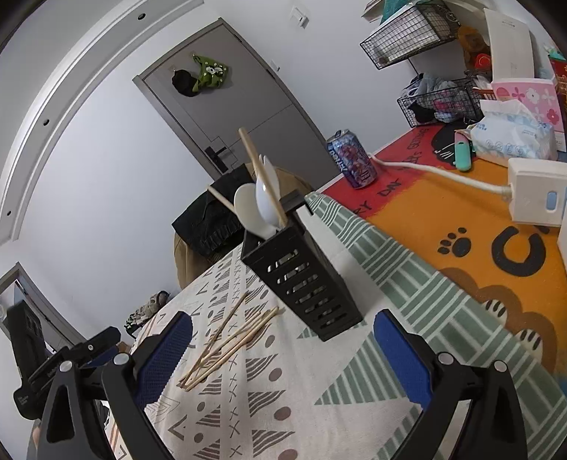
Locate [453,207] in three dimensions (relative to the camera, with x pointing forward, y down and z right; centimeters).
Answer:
(23.5, -3.4, 22.1)

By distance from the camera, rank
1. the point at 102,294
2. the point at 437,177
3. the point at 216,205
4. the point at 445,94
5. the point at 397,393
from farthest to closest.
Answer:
the point at 102,294, the point at 216,205, the point at 445,94, the point at 437,177, the point at 397,393

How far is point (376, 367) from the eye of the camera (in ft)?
0.485

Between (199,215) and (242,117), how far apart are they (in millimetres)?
1199

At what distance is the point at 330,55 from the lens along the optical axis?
32.06 inches

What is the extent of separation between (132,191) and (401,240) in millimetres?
1927

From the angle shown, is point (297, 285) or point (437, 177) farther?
point (437, 177)

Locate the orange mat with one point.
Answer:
[449, 215]

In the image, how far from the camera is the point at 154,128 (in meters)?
1.449

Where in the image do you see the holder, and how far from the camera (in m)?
(304, 281), 0.177 m

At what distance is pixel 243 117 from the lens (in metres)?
1.570

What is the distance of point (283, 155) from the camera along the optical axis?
1.727 m

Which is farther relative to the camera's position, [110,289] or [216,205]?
[110,289]

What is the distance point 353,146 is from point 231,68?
160.1cm

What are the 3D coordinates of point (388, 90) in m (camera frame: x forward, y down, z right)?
(0.705, -0.554, 0.409)

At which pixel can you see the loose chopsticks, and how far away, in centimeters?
(238, 344), 26.6 centimeters

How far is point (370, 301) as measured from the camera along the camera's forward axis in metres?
0.208

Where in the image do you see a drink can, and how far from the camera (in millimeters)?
[352,159], 401 millimeters

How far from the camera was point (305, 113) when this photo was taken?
5.391ft

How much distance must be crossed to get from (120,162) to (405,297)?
2.027 metres

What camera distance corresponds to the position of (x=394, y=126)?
843 millimetres
